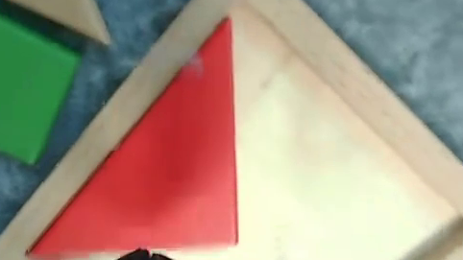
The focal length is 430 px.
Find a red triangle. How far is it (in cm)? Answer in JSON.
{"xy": [162, 193], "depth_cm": 12.9}
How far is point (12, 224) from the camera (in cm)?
13.5
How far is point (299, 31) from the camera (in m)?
0.112
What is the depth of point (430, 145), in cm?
12.3
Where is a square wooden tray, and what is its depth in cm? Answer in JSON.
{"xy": [356, 200], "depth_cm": 13.8}
